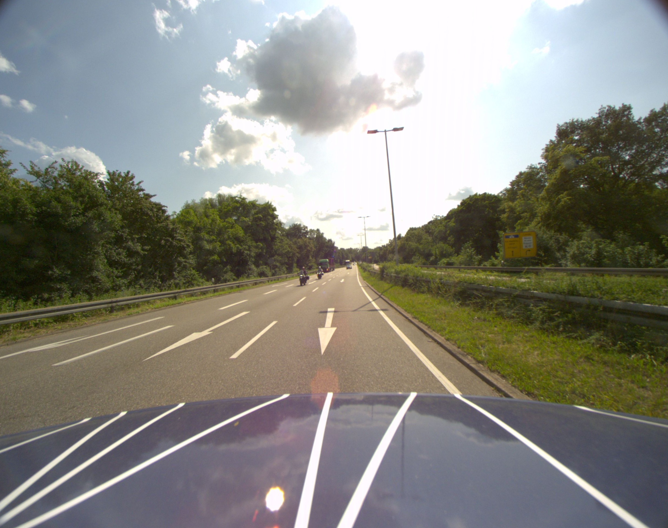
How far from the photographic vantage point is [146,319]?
32.9ft

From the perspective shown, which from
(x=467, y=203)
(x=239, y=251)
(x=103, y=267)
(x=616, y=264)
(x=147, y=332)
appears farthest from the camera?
(x=467, y=203)

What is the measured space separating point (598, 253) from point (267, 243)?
41.4m

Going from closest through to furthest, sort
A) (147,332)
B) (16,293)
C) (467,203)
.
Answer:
1. (147,332)
2. (16,293)
3. (467,203)

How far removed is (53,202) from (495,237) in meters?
68.8

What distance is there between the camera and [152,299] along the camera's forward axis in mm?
12016

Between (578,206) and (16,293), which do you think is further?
(578,206)

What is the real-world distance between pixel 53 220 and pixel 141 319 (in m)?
5.86

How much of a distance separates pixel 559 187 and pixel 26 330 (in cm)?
3784

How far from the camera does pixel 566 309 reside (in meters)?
4.25

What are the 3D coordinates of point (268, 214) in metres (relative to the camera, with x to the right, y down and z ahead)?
(-11.13, -8.38, 41.94)

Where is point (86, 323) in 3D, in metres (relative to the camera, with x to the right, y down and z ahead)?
(-9.20, 2.23, 8.99)

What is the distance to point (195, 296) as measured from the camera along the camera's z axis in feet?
52.9

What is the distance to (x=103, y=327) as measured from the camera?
29.0 ft

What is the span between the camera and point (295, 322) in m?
7.72

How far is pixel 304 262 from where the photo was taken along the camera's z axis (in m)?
64.8

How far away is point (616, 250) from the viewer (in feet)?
55.1

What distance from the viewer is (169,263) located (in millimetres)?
18306

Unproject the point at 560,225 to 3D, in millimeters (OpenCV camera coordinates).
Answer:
(21841, -3689, 24345)

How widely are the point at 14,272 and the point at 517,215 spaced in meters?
52.8

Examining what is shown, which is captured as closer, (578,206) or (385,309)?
(385,309)

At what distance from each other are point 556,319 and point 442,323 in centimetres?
220

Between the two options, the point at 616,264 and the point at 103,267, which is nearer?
the point at 103,267
